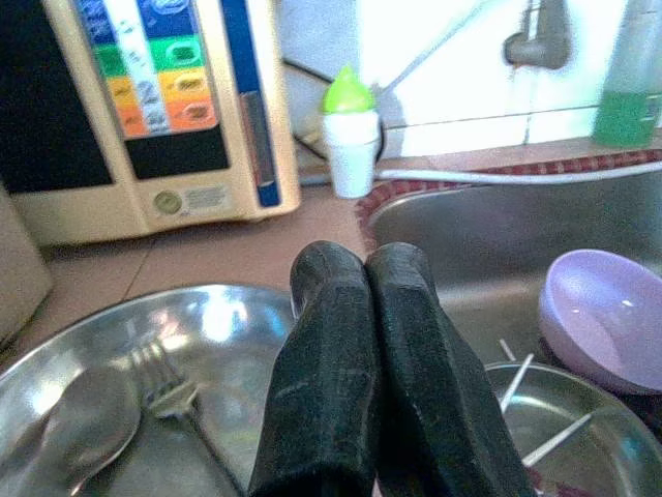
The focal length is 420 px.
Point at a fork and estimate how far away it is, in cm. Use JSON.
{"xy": [169, 392], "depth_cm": 21.0}
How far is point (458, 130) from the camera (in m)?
0.502
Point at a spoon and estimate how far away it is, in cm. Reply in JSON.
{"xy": [93, 421], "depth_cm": 19.3}
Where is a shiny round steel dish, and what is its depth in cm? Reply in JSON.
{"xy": [221, 333], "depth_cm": 22.3}
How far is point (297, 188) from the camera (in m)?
0.350
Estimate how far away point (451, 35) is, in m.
0.446
